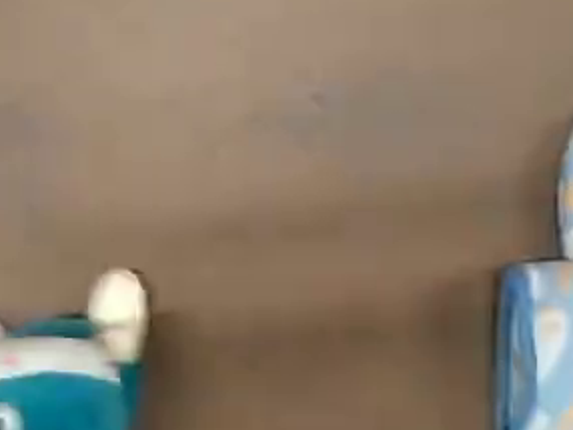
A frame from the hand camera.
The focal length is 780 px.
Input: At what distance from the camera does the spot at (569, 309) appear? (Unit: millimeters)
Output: I'd say 472 mm.
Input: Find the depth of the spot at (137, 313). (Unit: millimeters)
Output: I'd say 479 mm.
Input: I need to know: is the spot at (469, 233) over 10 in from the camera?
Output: yes
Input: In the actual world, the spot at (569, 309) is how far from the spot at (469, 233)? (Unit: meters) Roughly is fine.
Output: Close to 0.08 m.
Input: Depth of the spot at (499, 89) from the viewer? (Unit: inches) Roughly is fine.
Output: The spot at (499, 89) sits about 20 in away.
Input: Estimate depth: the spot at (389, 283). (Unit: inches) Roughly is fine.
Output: The depth is 20 in.
